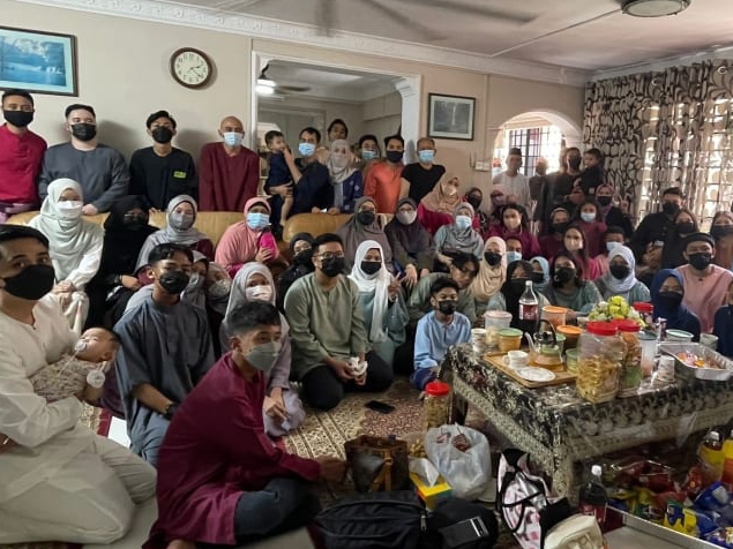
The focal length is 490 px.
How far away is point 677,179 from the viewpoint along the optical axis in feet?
18.0

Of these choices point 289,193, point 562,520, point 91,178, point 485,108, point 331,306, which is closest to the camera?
point 562,520

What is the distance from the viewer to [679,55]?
5.41 metres

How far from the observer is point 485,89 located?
5.78m

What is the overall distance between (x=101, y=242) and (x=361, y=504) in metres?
2.66

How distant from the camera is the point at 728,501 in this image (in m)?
1.87

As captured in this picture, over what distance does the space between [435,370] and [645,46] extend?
14.8ft

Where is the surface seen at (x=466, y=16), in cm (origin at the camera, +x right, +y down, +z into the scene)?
(87, -225, 418)

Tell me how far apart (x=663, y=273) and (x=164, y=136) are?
3911 millimetres

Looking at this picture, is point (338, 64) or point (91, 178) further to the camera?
point (338, 64)

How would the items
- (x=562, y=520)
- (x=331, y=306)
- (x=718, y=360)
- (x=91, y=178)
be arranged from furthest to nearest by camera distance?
(x=91, y=178) > (x=331, y=306) > (x=718, y=360) > (x=562, y=520)

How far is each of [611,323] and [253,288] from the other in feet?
6.11

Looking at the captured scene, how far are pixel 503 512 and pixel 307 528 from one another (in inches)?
29.1

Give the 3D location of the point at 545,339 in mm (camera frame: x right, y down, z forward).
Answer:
(755, 274, 2087)

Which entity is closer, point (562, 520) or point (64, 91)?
point (562, 520)

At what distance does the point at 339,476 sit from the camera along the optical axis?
198 cm

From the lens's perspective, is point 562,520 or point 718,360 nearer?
point 562,520

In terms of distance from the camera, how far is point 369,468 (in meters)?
1.97

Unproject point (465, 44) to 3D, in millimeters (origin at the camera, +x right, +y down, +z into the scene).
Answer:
(1062, -2476, 5157)

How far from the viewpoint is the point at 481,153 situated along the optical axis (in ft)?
19.5

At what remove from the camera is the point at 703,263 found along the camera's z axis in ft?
11.2

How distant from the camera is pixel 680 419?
199cm

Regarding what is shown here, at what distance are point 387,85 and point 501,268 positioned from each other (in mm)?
5245
